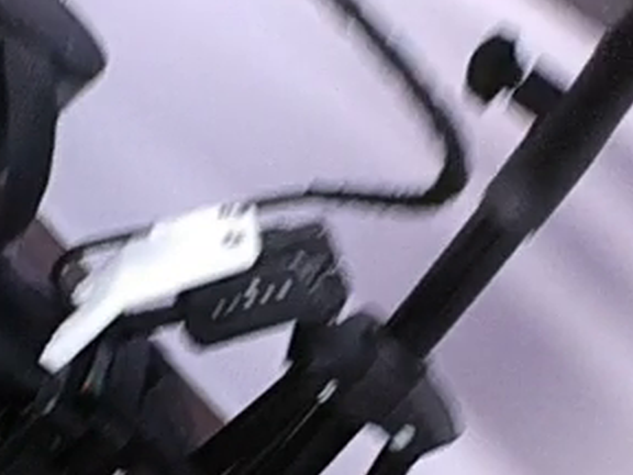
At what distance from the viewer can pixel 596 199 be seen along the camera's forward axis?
0.575 metres

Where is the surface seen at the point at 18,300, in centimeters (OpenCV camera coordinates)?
(-9.4, 1.9, 22.3)

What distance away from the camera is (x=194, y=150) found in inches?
29.48

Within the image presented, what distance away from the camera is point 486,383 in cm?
62.2

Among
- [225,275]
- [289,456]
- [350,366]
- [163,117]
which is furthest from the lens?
[163,117]

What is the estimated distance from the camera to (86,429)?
21.1 centimetres

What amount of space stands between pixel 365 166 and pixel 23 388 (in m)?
0.482

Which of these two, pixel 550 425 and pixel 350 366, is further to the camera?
pixel 550 425

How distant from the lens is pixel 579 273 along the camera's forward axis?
23.01 inches

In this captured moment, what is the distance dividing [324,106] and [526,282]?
0.786ft

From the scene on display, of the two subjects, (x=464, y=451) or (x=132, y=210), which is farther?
(x=132, y=210)

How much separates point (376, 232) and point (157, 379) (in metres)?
0.429

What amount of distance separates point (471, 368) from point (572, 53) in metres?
0.276

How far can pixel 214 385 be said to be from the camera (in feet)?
2.424

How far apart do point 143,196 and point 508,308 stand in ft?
1.300

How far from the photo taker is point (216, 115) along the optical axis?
736 millimetres

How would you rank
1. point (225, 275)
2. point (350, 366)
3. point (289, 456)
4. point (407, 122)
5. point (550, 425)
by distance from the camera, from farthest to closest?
point (407, 122) → point (550, 425) → point (289, 456) → point (350, 366) → point (225, 275)

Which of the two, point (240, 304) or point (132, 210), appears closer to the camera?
point (240, 304)

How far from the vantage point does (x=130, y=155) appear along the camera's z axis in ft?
2.587

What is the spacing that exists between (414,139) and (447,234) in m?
0.086

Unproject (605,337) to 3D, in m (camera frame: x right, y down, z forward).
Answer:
(0.237, 0.074, 0.576)

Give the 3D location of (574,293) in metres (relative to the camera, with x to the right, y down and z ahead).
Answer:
(0.212, 0.040, 0.588)

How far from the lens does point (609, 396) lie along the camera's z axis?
22.57 inches
